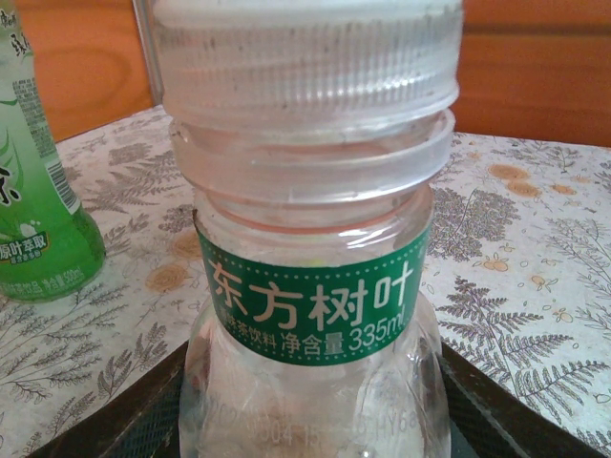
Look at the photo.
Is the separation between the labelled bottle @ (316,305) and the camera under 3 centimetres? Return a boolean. false
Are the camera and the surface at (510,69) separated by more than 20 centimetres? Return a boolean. true
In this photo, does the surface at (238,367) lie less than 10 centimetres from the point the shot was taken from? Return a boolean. true
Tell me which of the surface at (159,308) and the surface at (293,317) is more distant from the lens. surface at (159,308)
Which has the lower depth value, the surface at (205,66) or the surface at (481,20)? surface at (205,66)
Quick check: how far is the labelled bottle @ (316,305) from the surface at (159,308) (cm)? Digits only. 19.5
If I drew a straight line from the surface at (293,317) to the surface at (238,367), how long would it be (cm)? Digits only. 2.2
